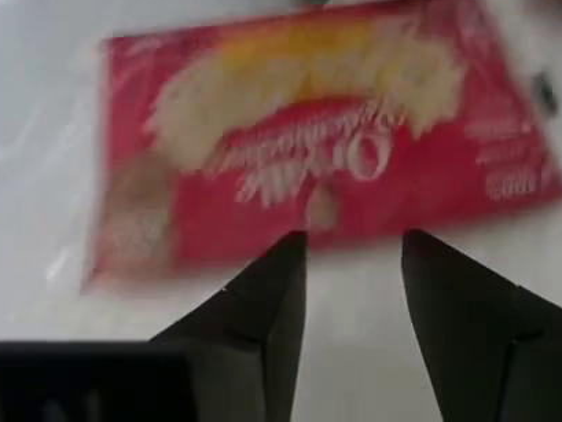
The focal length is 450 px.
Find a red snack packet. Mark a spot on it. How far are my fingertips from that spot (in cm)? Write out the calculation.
Where the fingertips would meet: pixel (355, 256), depth ≈ 11.0 cm
Red snack packet: pixel (333, 121), depth ≈ 16.4 cm
Ahead = object depth - fingertip depth = 16.4 - 11.0 = 5.4 cm
Right of the fingertips ≈ -0.3 cm
Down from the fingertips ≈ -4.0 cm
Total distance = √(ahead² + right² + down²) = √(5.4² + (-0.3)² + (-4.0)²) = 6.7 cm
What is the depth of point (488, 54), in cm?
17.3
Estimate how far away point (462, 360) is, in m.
0.072
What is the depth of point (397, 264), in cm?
14.6
